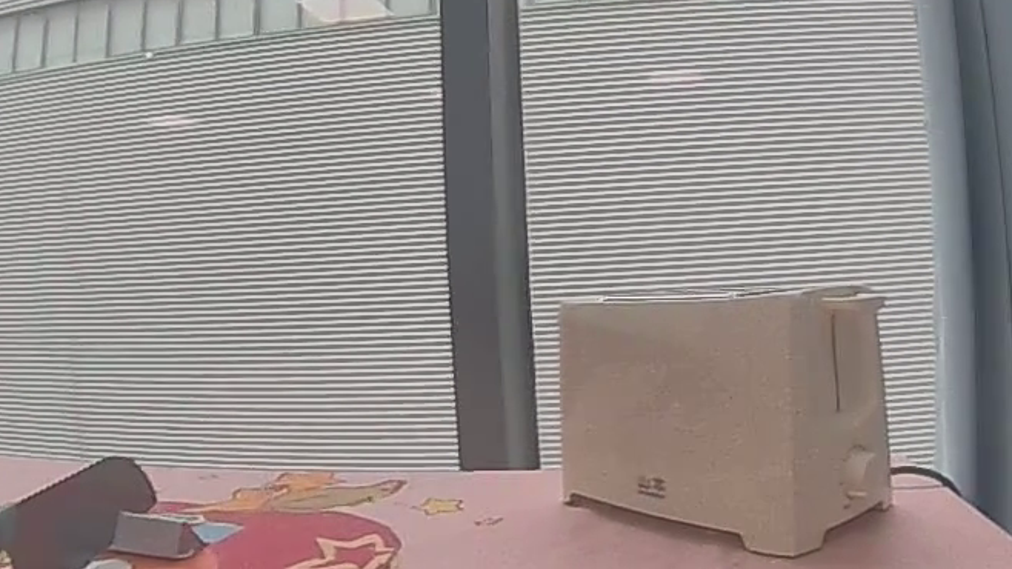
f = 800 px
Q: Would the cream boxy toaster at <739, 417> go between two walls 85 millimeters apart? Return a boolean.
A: false
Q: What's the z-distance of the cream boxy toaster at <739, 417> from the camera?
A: 19.4 inches
